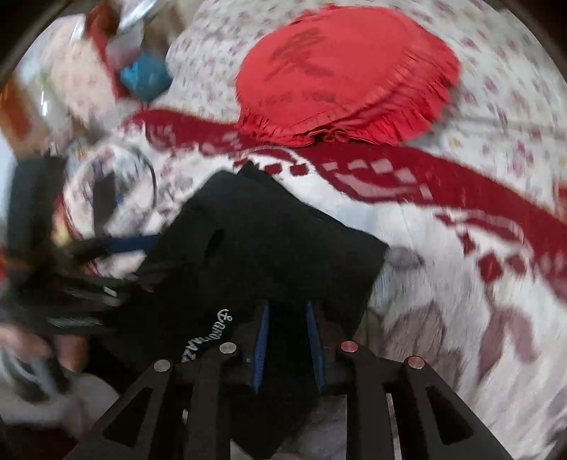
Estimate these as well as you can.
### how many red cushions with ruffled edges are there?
just one

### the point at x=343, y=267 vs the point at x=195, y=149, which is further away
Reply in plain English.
My answer is the point at x=195, y=149.

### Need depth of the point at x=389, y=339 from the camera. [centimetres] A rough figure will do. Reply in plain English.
Estimated at 12 cm.

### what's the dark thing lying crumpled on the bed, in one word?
cloth

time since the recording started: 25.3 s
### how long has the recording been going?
it's been going for 25.3 s.

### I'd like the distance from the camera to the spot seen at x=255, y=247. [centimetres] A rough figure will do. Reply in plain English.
Around 15 cm.

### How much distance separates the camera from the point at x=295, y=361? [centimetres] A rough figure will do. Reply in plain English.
I'd estimate 11 cm.

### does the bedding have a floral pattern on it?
yes, it does

